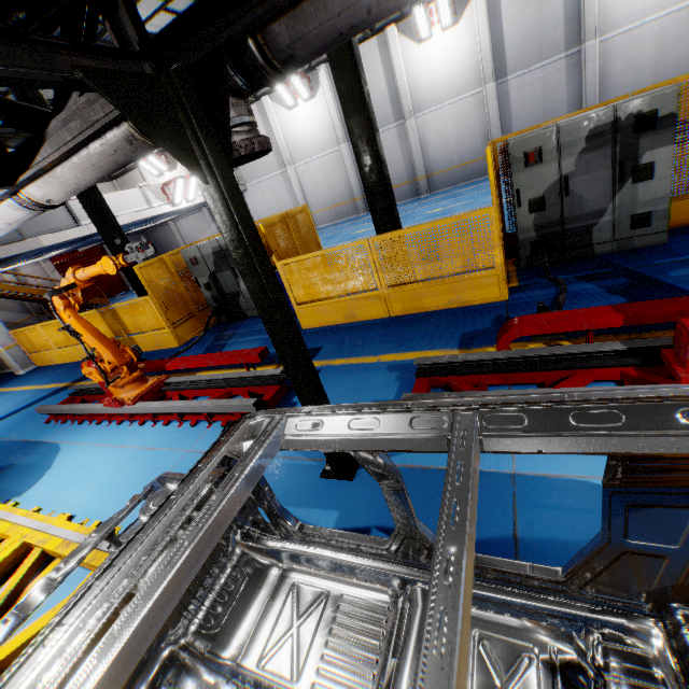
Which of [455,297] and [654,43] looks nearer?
[455,297]

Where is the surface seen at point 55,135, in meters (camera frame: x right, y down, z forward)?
(-2.29, -1.66, 2.73)

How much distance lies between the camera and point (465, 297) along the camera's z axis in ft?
19.1

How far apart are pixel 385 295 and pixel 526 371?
10.5 feet

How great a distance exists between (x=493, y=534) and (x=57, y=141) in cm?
451

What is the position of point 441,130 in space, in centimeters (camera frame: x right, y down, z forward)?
(518, -1136, 1831)

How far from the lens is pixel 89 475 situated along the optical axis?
4.96m

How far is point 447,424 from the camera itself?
1010 millimetres

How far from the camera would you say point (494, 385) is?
12.7 feet

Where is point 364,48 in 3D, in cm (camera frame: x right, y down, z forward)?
(102, -1517, 1769)

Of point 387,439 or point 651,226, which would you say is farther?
point 651,226

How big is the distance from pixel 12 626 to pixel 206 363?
13.5 ft

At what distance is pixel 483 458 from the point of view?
308 cm

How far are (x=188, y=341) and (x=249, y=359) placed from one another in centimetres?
485

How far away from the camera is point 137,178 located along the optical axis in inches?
1067

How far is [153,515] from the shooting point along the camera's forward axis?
1.15m

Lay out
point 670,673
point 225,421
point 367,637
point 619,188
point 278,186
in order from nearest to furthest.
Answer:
point 670,673, point 367,637, point 225,421, point 619,188, point 278,186

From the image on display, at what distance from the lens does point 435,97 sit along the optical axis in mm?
17688

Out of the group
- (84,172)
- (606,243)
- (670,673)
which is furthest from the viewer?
(606,243)

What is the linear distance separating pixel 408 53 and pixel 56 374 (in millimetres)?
20726

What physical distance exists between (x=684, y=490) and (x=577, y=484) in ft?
5.56

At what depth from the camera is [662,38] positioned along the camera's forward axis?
1407cm
